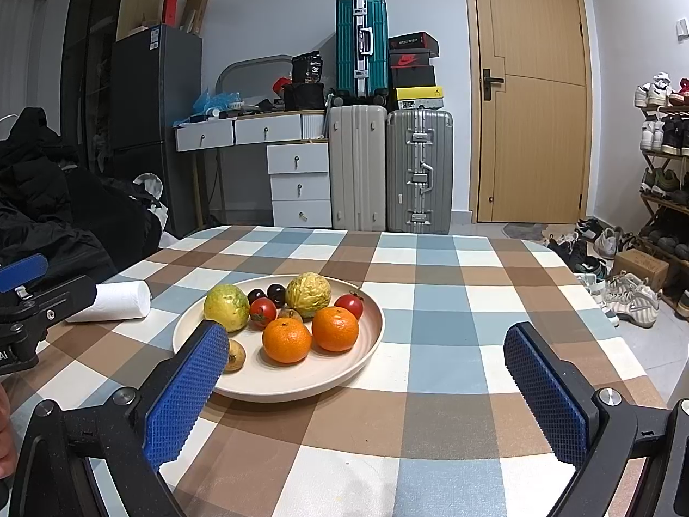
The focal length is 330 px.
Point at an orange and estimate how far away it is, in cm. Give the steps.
Position in the image: (334, 324)
Opposite edges: (312, 329), (358, 329)
Apparent size = 358 - 312 = 46 px
Real size ≈ 4.0 cm
Distance = focal length · real size / apparent size = 330 · 4.0 / 46 = 28.7 cm
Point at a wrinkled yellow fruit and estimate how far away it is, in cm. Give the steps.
Position in the image: (307, 295)
Opposite edges: (290, 306), (327, 280)
Apparent size = √((327 - 290)² + (306 - 280)²) = 45 px
Real size ≈ 4.6 cm
Distance = focal length · real size / apparent size = 330 · 4.6 / 45 = 33.7 cm
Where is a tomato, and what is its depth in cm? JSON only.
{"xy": [352, 302], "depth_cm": 32.0}
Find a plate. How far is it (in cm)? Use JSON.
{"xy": [262, 381], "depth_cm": 24.3}
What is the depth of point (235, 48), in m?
2.067
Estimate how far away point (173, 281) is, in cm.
42.7
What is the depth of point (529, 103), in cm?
205.5
